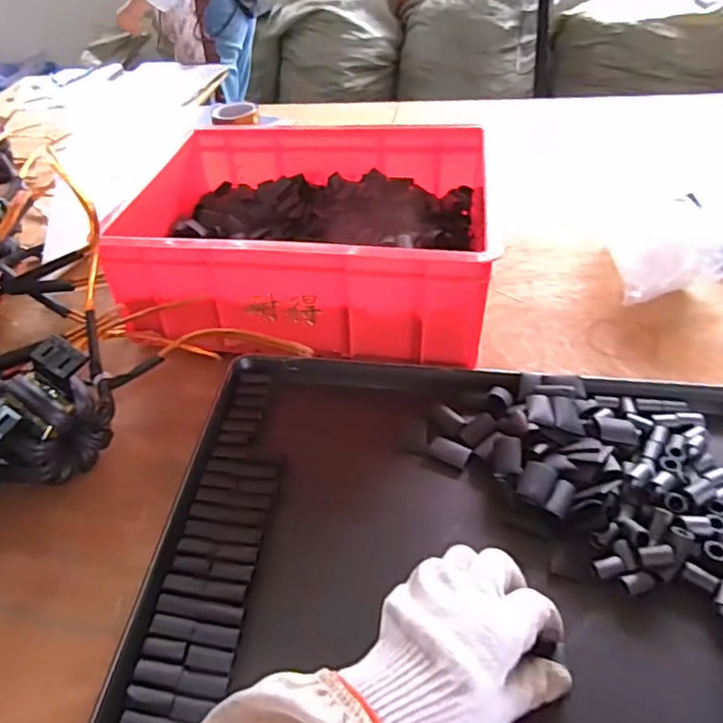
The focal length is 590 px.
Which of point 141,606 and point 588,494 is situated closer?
point 141,606

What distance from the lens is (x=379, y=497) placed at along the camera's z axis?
51.6cm

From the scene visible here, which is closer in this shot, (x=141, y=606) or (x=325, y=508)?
(x=141, y=606)

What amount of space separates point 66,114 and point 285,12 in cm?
118.5

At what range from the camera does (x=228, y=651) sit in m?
0.422

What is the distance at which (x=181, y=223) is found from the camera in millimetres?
706

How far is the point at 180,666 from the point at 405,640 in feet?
0.514

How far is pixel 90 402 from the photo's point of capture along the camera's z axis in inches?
19.54

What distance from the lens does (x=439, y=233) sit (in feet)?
2.211

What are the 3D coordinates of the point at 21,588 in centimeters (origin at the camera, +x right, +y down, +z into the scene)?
(-27.7, 18.2, 46.4)

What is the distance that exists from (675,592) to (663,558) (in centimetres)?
2.5

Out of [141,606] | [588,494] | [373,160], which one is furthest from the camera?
[373,160]

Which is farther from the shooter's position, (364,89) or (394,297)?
(364,89)

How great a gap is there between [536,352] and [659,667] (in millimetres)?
296

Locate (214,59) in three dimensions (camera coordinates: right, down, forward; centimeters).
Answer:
(-42.7, -87.9, 157.2)

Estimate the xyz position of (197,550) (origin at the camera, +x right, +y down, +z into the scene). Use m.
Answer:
(-0.132, 0.147, 0.470)

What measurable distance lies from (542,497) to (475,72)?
2.027m

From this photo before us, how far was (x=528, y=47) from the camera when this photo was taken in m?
2.050

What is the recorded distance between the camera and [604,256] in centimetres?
75.5

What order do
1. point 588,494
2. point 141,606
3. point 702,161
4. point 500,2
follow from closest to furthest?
point 141,606, point 588,494, point 702,161, point 500,2

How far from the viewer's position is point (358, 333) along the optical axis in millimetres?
597

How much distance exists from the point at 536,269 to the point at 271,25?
195.8 cm

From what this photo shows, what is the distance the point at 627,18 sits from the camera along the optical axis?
208.6cm
